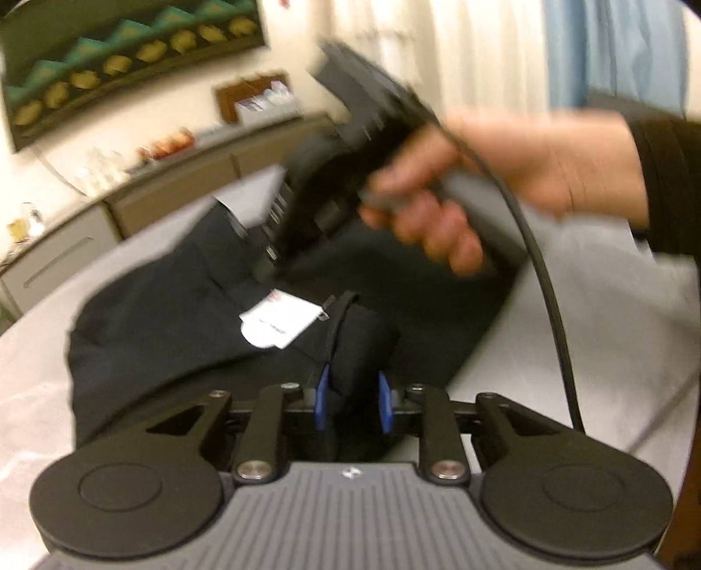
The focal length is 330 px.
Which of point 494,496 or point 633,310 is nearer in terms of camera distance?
point 494,496

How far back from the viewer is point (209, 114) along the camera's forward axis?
4.769ft

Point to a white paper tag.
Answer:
(281, 322)

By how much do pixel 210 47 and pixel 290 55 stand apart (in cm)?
54.7

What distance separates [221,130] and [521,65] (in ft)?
5.318

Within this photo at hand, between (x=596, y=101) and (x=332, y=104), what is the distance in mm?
1613

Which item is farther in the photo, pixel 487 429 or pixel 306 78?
pixel 306 78

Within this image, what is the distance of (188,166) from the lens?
1.219m

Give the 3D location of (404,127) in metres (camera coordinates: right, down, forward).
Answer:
(0.028, -0.092, 0.157)

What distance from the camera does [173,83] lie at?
1237 millimetres

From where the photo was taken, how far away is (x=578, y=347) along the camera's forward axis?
0.186 metres

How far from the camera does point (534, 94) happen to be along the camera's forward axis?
4.346ft

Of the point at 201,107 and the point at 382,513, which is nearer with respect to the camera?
the point at 382,513

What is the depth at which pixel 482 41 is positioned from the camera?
1.302m

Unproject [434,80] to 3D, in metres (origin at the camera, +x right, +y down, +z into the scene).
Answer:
(0.517, -1.373, 1.676)

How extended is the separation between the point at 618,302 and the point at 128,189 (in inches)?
59.80

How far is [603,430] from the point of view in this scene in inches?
5.44

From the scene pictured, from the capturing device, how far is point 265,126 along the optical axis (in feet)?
4.472

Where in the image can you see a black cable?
(548, 281)

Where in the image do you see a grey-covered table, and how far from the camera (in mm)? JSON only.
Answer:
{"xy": [592, 307], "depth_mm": 210}
